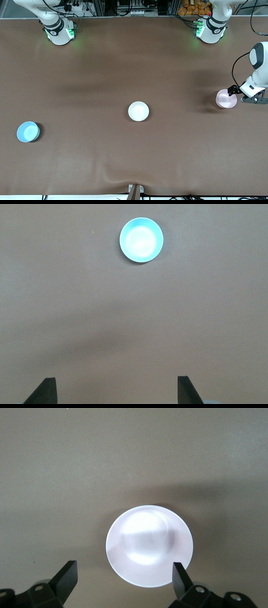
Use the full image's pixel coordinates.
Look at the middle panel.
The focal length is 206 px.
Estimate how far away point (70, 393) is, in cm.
67.5
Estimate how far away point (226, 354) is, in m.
0.656
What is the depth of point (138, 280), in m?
0.619
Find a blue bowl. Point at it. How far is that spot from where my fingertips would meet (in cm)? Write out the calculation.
Where the fingertips would meet: at (117, 379), depth ≈ 16.4 cm
Blue bowl: at (141, 240), depth ≈ 60.0 cm
Forward = object depth - fingertip depth = 60.0 - 16.4 = 43.6 cm
Right of the fingertips ≈ 4.2 cm
Down from the fingertips ≈ -24.9 cm
Straight-line distance = sqrt(forward^2 + right^2 + down^2) = sqrt(43.6^2 + 4.2^2 + (-24.9)^2) = 50.4 cm
